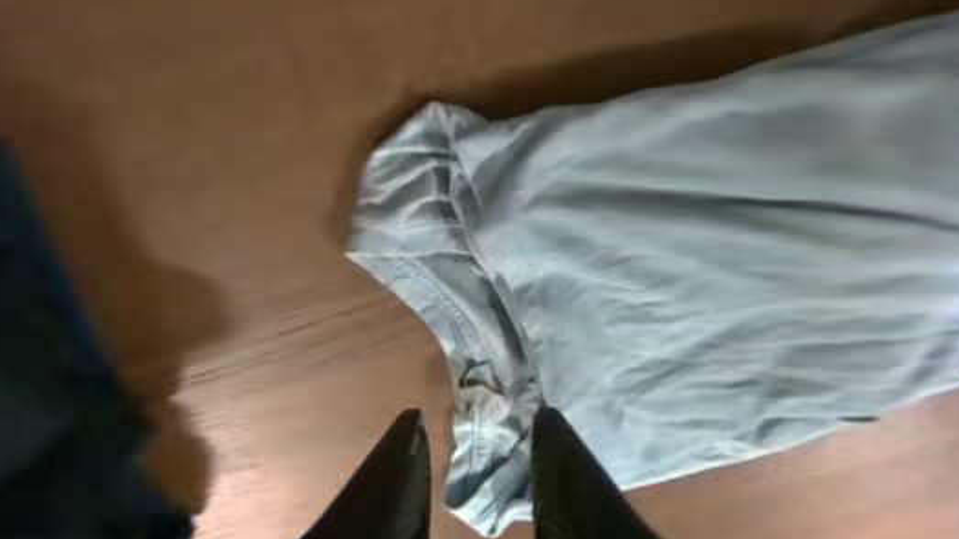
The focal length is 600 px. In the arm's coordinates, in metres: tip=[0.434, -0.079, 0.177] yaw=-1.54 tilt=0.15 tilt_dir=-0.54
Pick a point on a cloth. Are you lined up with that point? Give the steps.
Cloth: pixel (734, 257)
Where the gripper would land: (451, 174)
Error right in the picture ~ 0.141 m
Error up in the picture ~ -0.045 m
Picture right, in the arm's axes = (cos(yaw), sin(yaw)) = (cos(-1.54), sin(-1.54)) = (0.031, -1.000)
Picture up, in the arm's axes = (-sin(yaw), cos(yaw)) = (1.000, 0.031)
Move = error right * picture right + error up * picture up = 0.141 * (0.031, -1.000) + (-0.045) * (1.000, 0.031) = (-0.041, -0.142) m
Target = tip + move = (0.434, -0.079) + (-0.041, -0.142) = (0.393, -0.221) m
Length of the move = sqrt((-0.041)**2 + (-0.142)**2) = 0.148 m
Lined up (within 0.02 m)? 0.148 >= 0.02, so no
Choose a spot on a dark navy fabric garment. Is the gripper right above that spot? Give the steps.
Dark navy fabric garment: pixel (21, 483)
Where the gripper would land: (451, 174)
Error right in the picture ~ -0.173 m
Error up in the picture ~ -0.111 m
Picture right, in the arm's axes = (cos(yaw), sin(yaw)) = (cos(-1.54), sin(-1.54)) = (0.031, -1.000)
Picture up, in the arm's axes = (-sin(yaw), cos(yaw)) = (1.000, 0.031)
Move = error right * picture right + error up * picture up = -0.173 * (0.031, -1.000) + (-0.111) * (1.000, 0.031) = (-0.116, 0.170) m
Target = tip + move = (0.434, -0.079) + (-0.116, 0.170) = (0.318, 0.091) m
Length of the move = sqrt((-0.116)**2 + 0.170**2) = 0.206 m
Lined up (within 0.02 m)? 0.206 >= 0.02, so no
